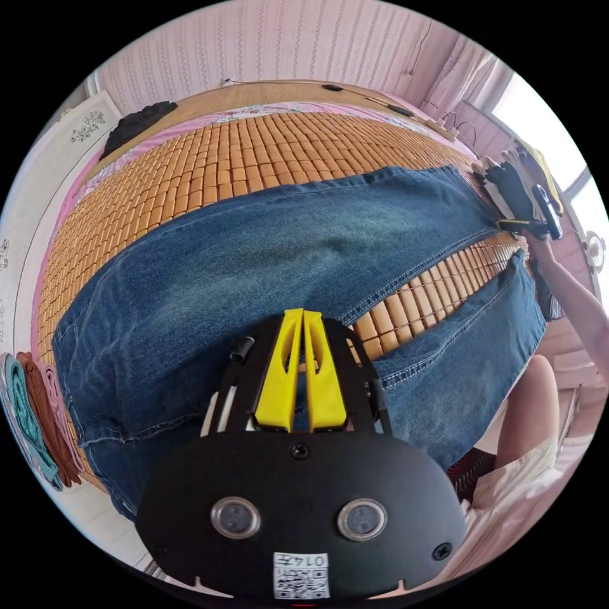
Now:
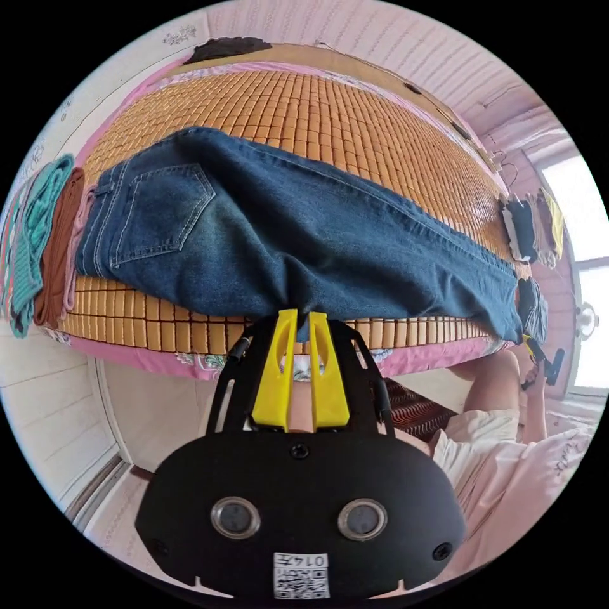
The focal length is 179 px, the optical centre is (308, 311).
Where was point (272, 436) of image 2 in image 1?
on the gripper
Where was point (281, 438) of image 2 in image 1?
on the gripper
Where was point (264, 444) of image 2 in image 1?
on the gripper
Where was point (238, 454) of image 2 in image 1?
on the gripper
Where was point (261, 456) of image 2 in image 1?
on the gripper
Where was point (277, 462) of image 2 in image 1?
on the gripper
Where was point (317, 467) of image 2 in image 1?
on the gripper
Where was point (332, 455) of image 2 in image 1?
on the gripper
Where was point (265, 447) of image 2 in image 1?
on the gripper
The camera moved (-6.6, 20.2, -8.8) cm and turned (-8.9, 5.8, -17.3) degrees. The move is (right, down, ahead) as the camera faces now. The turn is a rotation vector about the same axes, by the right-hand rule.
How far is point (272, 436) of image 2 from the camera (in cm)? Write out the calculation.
Match in image 1: it moves with the camera, so can't triangulate
Depth by eye ~ 4.9 cm
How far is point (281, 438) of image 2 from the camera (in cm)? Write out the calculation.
Match in image 1: it moves with the camera, so can't triangulate
Depth by eye ~ 4.9 cm
